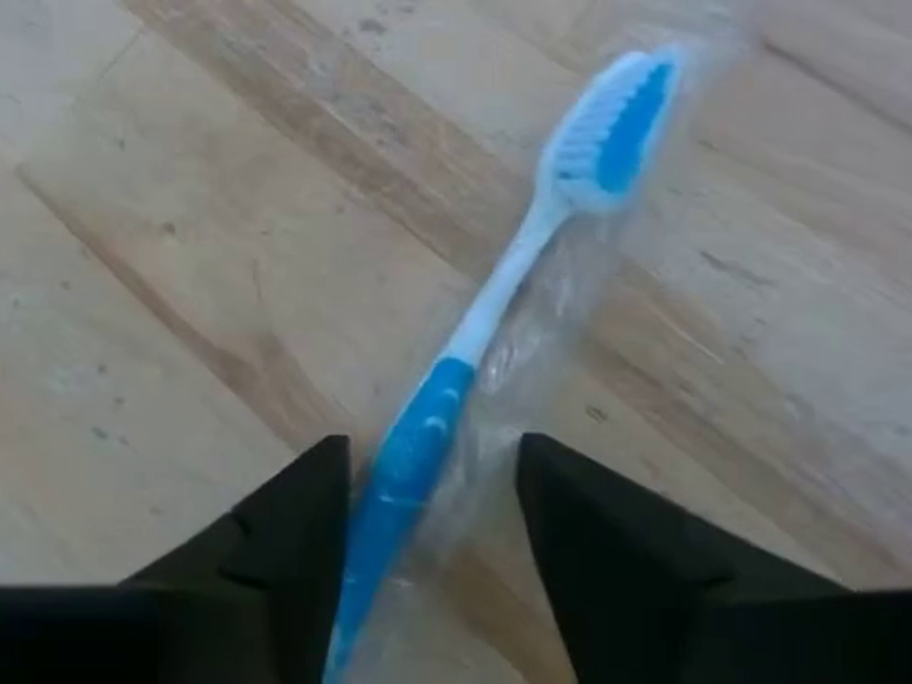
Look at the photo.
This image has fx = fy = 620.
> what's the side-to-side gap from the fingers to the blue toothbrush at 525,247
1.7 cm right.
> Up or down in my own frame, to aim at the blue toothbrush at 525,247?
Up.
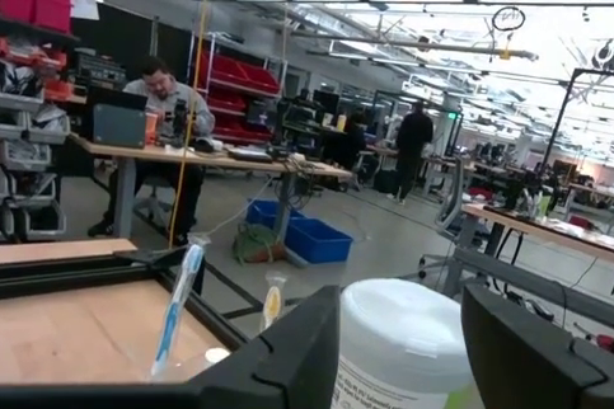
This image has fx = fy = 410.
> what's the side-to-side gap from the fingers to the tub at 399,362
1.3 cm right.
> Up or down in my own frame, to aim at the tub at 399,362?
Down.
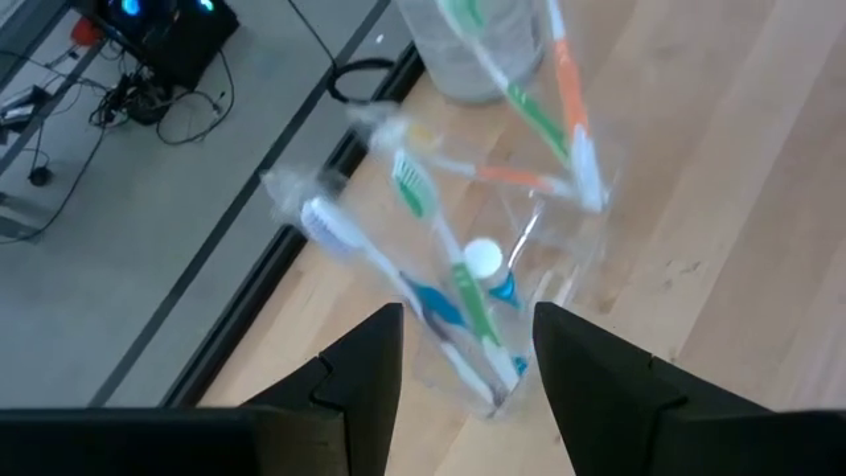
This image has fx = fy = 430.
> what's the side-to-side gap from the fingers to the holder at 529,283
6.4 cm right.
